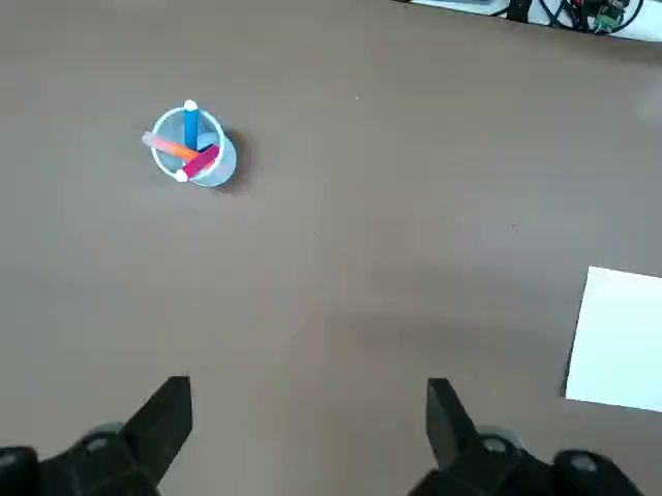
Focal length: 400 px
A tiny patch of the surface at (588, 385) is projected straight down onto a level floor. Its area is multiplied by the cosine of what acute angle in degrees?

0

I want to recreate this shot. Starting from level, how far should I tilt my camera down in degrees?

87

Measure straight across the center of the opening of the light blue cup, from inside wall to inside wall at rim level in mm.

83

